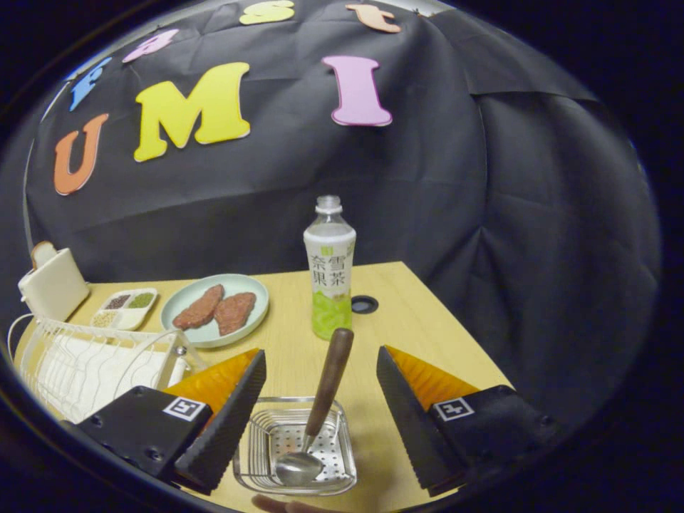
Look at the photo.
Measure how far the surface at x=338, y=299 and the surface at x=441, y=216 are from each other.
489 millimetres
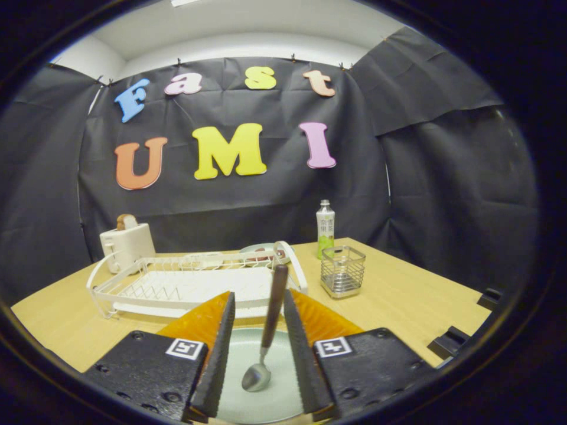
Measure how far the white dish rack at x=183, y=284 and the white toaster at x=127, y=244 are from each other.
237 millimetres
